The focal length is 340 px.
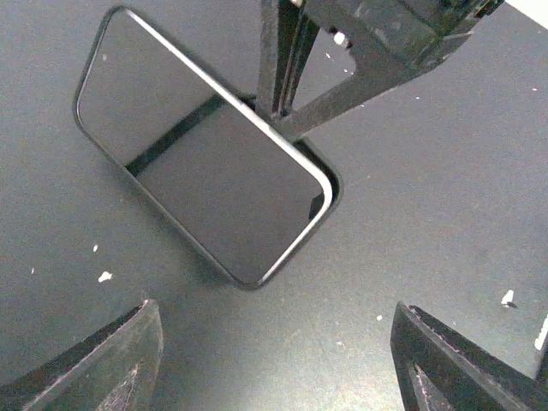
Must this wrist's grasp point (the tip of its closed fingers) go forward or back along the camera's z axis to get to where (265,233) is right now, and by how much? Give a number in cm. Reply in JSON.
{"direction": "forward", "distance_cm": 6.0}

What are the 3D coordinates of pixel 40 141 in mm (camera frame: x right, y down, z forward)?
(-148, -42, 209)

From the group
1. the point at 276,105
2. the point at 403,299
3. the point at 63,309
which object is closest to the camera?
the point at 276,105

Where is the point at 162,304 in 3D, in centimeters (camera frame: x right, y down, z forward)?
(-6.2, 5.3, 18.3)

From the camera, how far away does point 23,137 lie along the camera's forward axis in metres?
0.209

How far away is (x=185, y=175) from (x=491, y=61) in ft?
1.125

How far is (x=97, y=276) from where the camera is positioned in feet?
0.598

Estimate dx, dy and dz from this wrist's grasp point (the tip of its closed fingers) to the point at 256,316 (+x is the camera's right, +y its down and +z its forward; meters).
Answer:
(-0.011, 0.028, 0.094)

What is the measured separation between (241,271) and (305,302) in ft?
0.189

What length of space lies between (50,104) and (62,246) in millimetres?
102

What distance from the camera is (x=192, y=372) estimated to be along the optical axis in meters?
0.172

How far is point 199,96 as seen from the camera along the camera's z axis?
0.159 meters

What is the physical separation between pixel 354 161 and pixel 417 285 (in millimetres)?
97

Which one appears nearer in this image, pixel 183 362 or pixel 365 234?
pixel 183 362

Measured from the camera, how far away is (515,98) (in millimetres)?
321

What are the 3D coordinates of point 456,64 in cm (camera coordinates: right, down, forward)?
(17.8, -14.0, 32.6)

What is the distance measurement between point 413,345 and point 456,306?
16.2 centimetres

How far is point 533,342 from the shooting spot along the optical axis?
215mm

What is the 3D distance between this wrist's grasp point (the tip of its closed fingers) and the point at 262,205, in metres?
0.069

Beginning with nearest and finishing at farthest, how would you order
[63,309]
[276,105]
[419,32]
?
1. [419,32]
2. [276,105]
3. [63,309]

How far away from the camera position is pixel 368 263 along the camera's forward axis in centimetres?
21.7

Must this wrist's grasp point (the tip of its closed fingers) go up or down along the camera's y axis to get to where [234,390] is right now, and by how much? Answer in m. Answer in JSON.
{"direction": "down", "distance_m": 0.061}

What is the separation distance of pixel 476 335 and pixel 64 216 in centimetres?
26.1

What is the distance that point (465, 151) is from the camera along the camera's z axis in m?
0.277

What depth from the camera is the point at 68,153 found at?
0.210 meters

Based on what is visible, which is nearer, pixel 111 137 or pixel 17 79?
pixel 111 137

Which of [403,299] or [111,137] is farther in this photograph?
[403,299]
